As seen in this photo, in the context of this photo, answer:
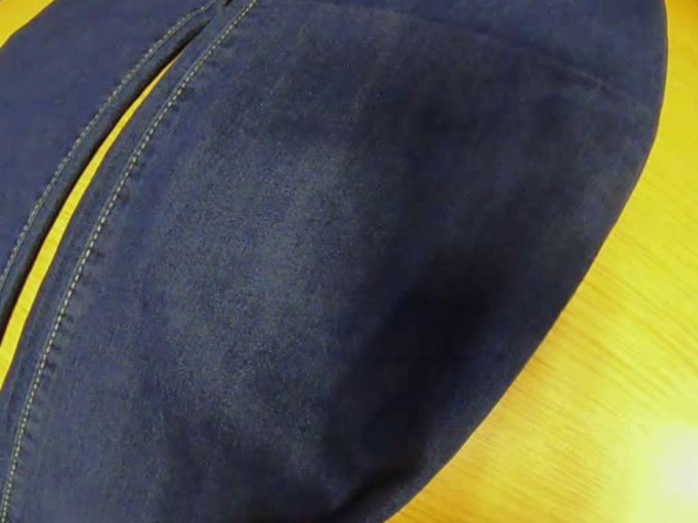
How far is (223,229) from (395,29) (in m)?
0.114

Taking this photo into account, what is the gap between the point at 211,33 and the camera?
16.9cm

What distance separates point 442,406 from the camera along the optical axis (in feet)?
0.404

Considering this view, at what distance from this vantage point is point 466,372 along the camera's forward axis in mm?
125

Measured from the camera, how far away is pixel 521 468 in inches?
4.69

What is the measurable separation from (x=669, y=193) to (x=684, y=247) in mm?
24

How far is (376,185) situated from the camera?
142mm

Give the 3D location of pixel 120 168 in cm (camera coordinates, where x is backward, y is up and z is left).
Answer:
(-15.7, 4.7, 8.9)

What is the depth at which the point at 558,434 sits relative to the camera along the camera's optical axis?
0.396 feet

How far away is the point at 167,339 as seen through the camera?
0.136 metres

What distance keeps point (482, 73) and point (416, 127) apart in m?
0.040

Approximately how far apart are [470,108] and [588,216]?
59 mm

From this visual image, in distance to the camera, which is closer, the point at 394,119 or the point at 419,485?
the point at 419,485

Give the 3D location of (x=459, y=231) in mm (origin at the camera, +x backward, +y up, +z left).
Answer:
(-136, 11, -34)

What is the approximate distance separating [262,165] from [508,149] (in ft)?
0.273

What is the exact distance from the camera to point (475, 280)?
13.2 cm

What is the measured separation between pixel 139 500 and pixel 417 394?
10.8cm

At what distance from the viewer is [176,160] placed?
0.154 m

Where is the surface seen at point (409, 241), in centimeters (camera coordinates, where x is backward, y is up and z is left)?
(-13.7, 0.7, -1.9)
